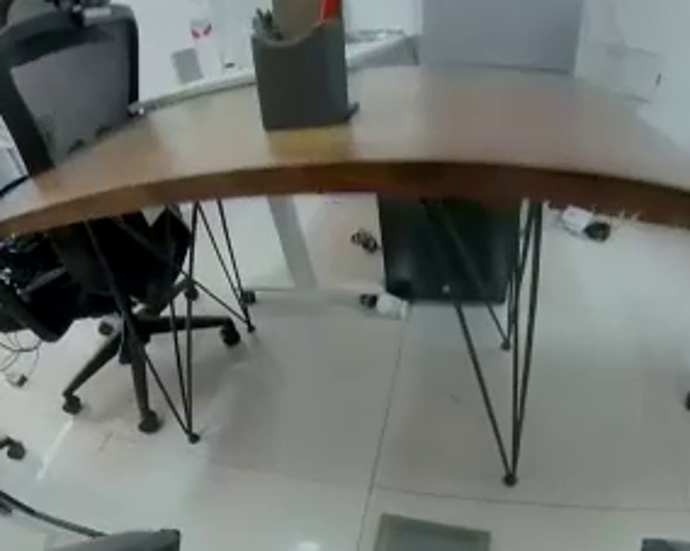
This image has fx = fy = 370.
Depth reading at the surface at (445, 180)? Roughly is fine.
273 millimetres from the camera.
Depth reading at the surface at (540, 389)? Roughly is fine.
902 millimetres from the camera.
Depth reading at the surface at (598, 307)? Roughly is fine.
1129 millimetres from the camera.
